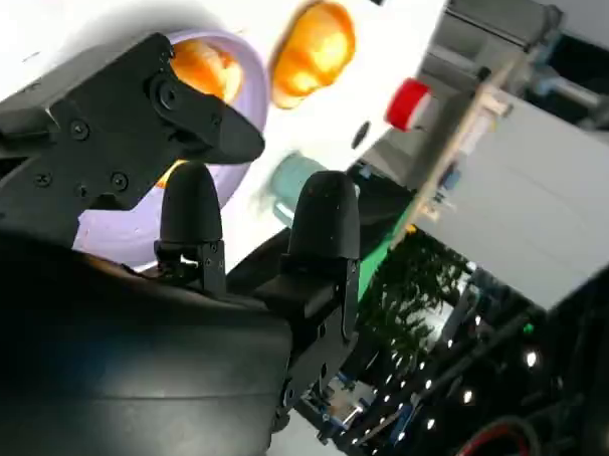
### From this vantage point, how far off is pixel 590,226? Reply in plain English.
By my estimate, pixel 590,226 is 7.1 ft from the camera.

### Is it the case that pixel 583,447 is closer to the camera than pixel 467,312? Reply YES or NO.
YES

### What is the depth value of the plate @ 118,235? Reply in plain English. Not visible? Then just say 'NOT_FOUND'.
The range from the camera to the plate @ 118,235 is 1.0 ft.

